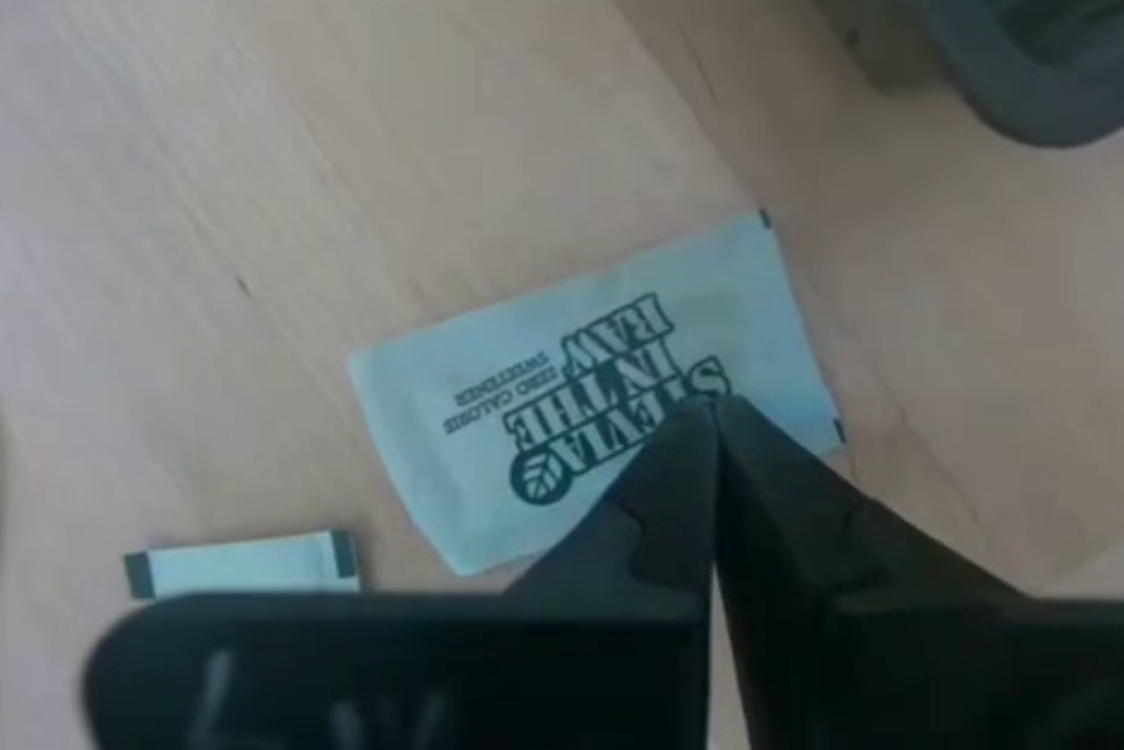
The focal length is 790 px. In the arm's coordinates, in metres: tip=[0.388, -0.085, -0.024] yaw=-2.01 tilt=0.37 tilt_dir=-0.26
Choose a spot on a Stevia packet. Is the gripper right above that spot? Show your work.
Stevia packet: at (587, 378)
Spot straight below the gripper: (709, 452)
Offset right in the picture ≈ -0.016 m
Offset up in the picture ≈ 0.010 m
Picture right, in the arm's axes = (cos(yaw), sin(yaw)) = (cos(-2.01), sin(-2.01)) = (-0.425, -0.905)
Picture up, in the arm's axes = (-sin(yaw), cos(yaw)) = (0.905, -0.425)
Move = offset right · picture right + offset up · picture up = -0.016 · (-0.425, -0.905) + 0.010 · (0.905, -0.425) = (0.016, 0.010) m
Target = tip + move = (0.388, -0.085) + (0.016, 0.010) = (0.404, -0.075) m
Distance to move = √(0.016² + 0.010²) = 0.019 m
Lined up (within 0.02 m)? 0.019 < 0.02, so yes
